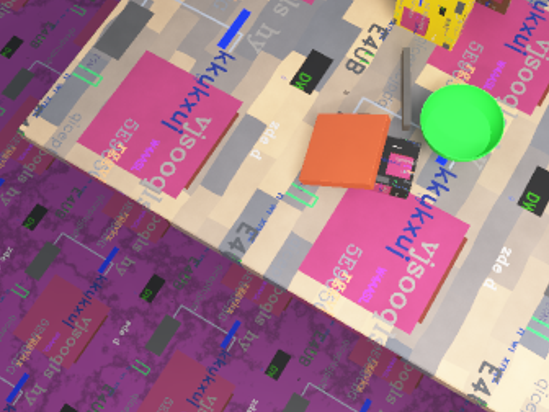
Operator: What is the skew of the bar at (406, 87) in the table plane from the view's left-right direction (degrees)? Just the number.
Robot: 87
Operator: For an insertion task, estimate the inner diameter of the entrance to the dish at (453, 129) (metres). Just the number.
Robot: 0.096
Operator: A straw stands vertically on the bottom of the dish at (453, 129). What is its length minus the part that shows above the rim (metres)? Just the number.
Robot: 0.023
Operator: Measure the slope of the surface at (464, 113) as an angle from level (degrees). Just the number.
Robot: 1
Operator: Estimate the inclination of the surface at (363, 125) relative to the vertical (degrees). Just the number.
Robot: 66
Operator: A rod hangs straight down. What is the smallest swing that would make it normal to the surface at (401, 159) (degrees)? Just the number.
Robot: 0
